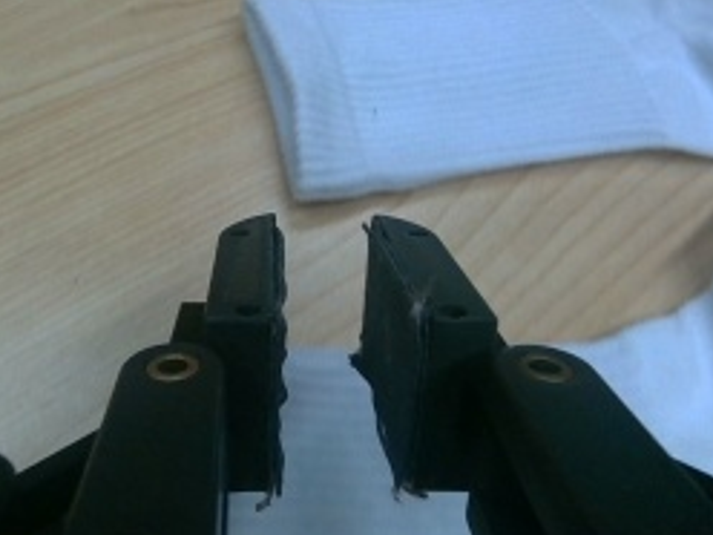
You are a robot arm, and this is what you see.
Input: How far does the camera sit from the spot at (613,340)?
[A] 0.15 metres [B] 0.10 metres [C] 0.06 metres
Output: A
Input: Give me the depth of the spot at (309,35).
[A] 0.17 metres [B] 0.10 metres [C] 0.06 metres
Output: A
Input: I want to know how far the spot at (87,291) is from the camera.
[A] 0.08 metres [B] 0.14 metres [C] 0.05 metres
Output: B
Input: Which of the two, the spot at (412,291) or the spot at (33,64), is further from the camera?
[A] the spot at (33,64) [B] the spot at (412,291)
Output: A
